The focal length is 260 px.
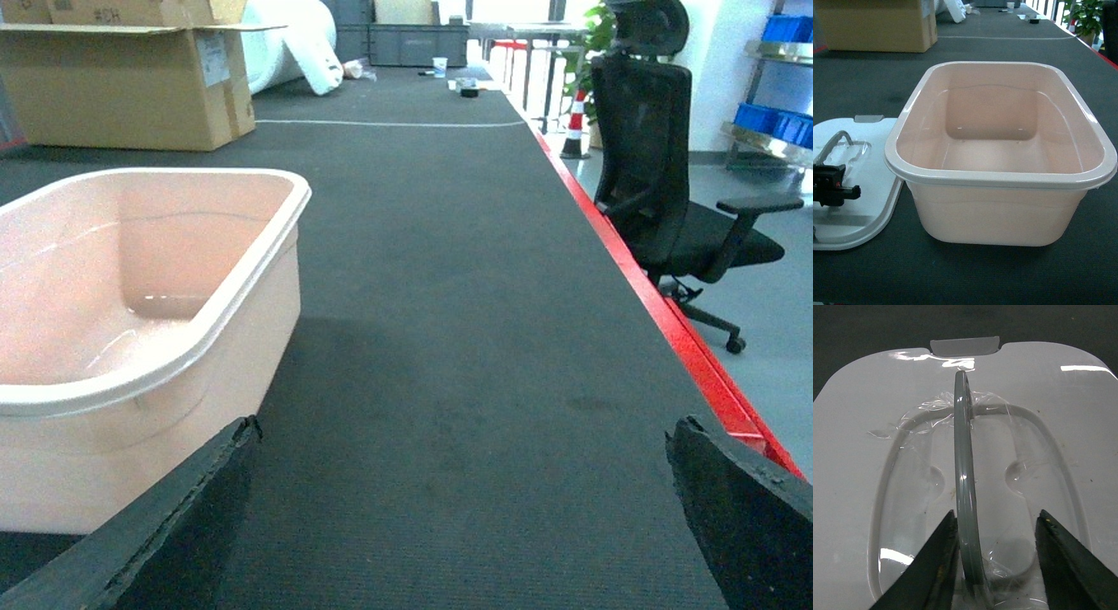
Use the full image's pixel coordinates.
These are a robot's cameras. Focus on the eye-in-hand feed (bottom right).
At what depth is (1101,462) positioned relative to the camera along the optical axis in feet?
0.443

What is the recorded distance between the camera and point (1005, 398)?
17.7 centimetres

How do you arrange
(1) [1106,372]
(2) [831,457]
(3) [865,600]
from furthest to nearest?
(1) [1106,372]
(2) [831,457]
(3) [865,600]

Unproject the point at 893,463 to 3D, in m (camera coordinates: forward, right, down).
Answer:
(0.150, -0.042, 0.004)

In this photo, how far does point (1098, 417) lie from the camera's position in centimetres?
15.9

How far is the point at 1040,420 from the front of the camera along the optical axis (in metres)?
0.160

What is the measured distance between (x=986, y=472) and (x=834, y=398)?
135 mm

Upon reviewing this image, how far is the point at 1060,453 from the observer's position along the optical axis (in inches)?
5.65

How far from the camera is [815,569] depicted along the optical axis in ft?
0.369

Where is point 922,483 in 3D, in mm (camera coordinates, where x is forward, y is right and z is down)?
(140, -23, 14)

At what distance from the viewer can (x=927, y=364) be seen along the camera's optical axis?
0.717 ft

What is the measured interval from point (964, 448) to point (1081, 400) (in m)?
0.120

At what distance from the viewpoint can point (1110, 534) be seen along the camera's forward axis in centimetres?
11.0

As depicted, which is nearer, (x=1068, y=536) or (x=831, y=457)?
(x=1068, y=536)

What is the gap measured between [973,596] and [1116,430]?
12.7cm

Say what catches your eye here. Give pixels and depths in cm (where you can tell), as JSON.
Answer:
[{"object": "grey latch", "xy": [964, 347]}, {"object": "handle", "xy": [964, 464], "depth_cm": 8.5}]

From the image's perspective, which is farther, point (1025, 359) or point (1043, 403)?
point (1025, 359)

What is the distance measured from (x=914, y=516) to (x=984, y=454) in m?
0.050
